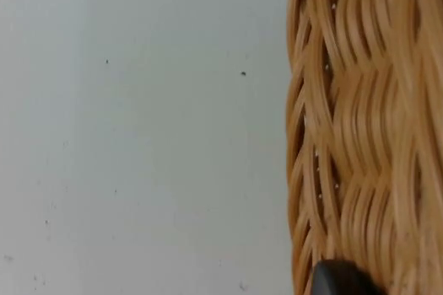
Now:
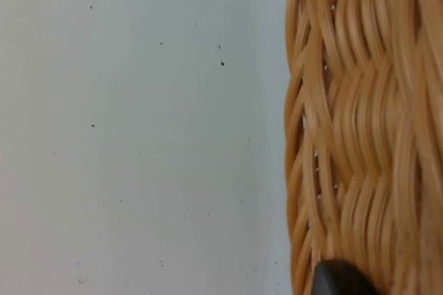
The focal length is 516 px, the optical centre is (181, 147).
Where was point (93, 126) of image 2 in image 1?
[245, 71]
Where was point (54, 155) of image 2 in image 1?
[194, 117]
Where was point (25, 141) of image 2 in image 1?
[155, 101]
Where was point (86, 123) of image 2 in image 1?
[235, 68]
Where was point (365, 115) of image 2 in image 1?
moved
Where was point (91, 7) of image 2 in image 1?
out of view
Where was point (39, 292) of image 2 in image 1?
out of view
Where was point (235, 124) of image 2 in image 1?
out of view
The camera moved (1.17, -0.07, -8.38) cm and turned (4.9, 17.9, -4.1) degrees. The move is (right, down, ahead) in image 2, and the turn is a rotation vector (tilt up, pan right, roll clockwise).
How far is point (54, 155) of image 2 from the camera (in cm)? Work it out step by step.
Same point in image 1: (194, 117)
Lens distortion: small
Without the rotation = (194, 117) rotated by (-4.9, -17.9, 4.1) degrees = (29, 156)
Disparity in x = 29 - 54 = -25 px
Pixels from centre = 29 - 181 = -152 px
Depth = (focal length * move right - pixels from centre * move ahead) / disparity = (516 * 1.17 - (-152) * (-8.38)) / (-25) = (603.72 - 1273.76) / (-25) = -670.04 / (-25) = 26.8 cm
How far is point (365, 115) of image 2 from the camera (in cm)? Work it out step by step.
Same point in image 1: it moved, so can't triangulate
Estimated depth ~ 11.3 cm
